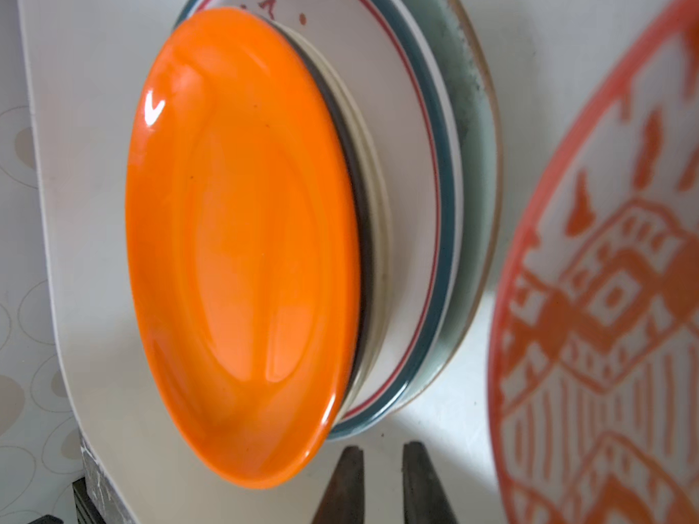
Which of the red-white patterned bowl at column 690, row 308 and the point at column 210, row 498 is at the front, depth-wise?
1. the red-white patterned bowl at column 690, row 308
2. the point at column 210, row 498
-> 1
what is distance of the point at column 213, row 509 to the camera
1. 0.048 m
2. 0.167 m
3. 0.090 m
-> 2
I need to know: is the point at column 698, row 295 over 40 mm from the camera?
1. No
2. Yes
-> 2
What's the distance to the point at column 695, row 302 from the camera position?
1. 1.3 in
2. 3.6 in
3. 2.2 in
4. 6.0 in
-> 3
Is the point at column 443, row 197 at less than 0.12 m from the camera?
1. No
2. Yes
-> 2
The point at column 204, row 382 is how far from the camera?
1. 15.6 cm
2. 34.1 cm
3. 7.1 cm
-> 1
